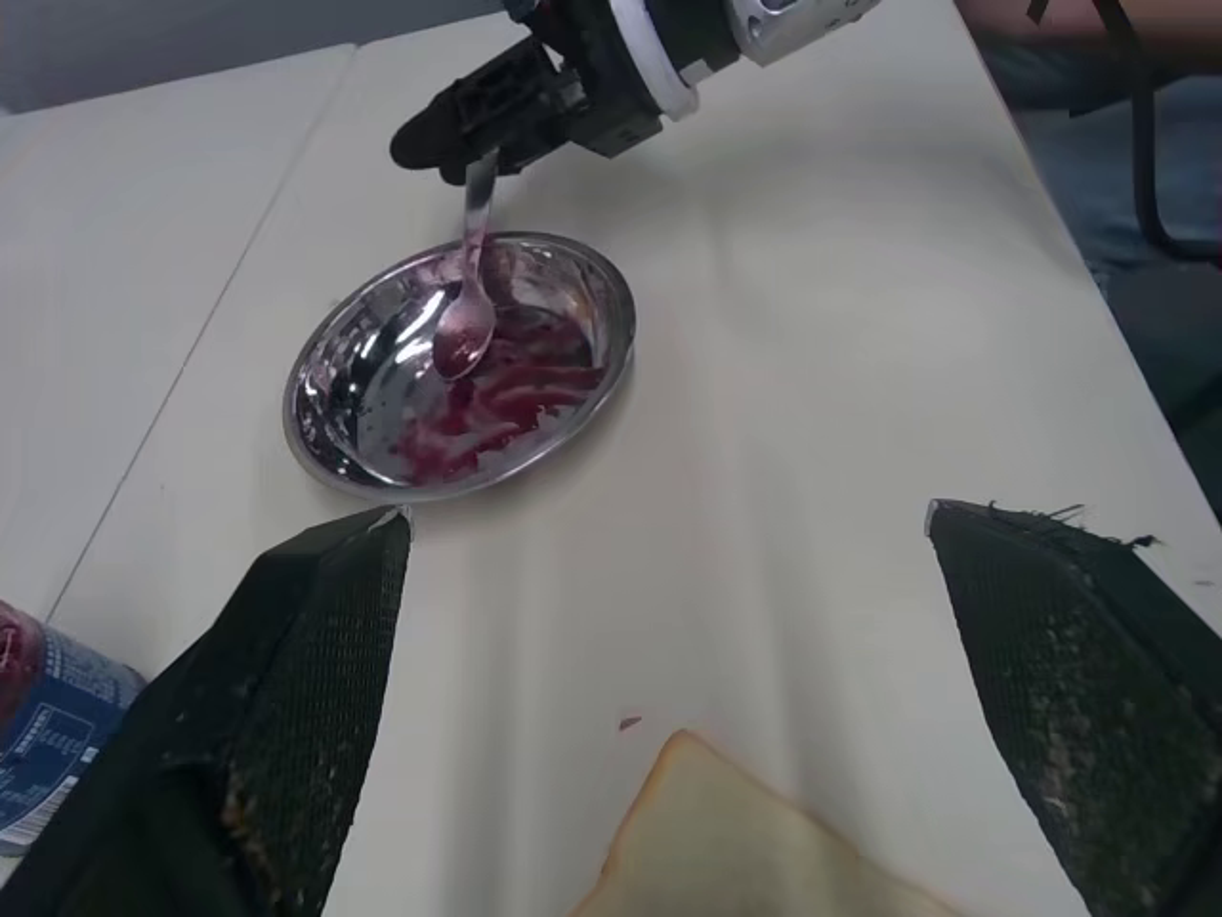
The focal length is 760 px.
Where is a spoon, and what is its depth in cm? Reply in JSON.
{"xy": [468, 319], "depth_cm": 31.7}
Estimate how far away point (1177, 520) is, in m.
0.210
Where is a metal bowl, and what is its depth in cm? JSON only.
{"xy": [363, 377], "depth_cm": 30.6}
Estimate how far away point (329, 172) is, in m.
0.451
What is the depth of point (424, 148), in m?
0.307
